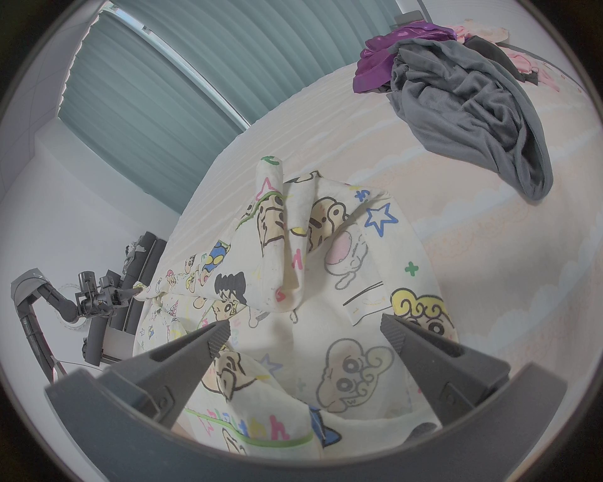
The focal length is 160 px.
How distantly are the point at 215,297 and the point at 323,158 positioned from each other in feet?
0.676

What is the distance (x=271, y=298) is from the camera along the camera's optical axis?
0.092 m

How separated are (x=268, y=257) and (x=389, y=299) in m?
0.075

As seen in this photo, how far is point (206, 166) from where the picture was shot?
5.182 feet

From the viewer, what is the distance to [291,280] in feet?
0.315

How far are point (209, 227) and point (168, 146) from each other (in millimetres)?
1836

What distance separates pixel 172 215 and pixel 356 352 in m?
2.627

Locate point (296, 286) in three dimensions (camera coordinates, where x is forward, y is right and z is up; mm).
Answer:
(96, -3, -27)

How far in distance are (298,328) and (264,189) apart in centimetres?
10.1

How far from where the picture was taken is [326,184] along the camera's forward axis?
123mm

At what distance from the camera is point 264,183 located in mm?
111

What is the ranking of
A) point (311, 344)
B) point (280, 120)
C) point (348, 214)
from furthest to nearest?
point (280, 120)
point (348, 214)
point (311, 344)

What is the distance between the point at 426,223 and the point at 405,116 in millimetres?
143

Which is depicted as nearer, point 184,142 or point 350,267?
point 350,267

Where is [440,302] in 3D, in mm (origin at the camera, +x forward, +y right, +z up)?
(66, 74, -32)

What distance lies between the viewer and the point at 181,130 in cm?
117.4

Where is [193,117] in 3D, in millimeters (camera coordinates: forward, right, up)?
(1108, -1008, 1157)

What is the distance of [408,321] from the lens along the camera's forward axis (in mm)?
68

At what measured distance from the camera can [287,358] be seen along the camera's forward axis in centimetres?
9.8

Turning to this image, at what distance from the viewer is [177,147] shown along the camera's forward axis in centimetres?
131.0

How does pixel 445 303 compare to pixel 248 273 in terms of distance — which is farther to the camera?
pixel 248 273

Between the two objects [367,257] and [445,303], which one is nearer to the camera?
[445,303]

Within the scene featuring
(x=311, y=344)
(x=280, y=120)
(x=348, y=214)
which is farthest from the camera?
(x=280, y=120)
